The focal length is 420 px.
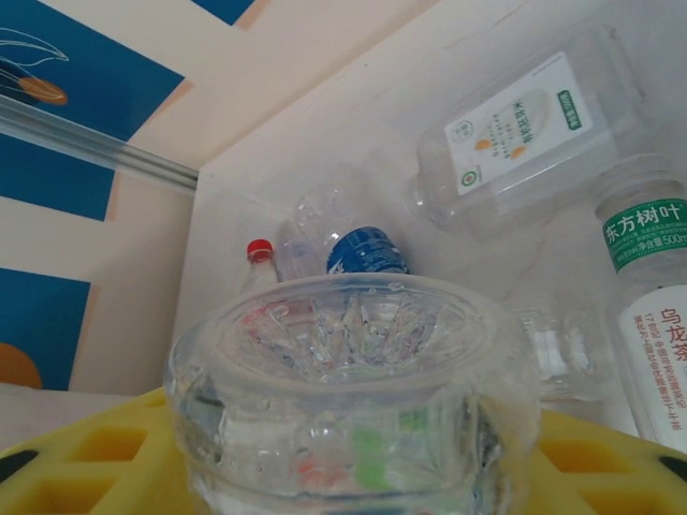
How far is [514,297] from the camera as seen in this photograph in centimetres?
29.2

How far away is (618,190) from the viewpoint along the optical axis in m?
0.222

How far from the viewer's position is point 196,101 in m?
0.607

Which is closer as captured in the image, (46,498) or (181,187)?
(46,498)

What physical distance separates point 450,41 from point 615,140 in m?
0.221

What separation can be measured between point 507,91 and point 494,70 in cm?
8.9

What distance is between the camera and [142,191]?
779 millimetres

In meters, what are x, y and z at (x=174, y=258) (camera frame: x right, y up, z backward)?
(-0.316, -0.001, -0.797)

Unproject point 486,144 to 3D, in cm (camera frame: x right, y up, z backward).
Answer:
(9.6, 7.5, -27.7)

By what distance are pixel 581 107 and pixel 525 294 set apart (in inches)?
4.78

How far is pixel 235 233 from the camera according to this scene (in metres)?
0.624

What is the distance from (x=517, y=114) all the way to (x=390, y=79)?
212 millimetres

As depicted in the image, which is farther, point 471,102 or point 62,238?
point 62,238

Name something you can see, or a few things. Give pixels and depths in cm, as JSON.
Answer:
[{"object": "white label", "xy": [515, 122], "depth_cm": 26.5}]

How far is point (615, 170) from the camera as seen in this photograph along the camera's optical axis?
0.739 feet

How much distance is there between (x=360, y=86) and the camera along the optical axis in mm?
479

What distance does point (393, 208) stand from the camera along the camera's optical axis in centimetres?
39.8

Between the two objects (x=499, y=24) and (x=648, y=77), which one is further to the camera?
(x=499, y=24)
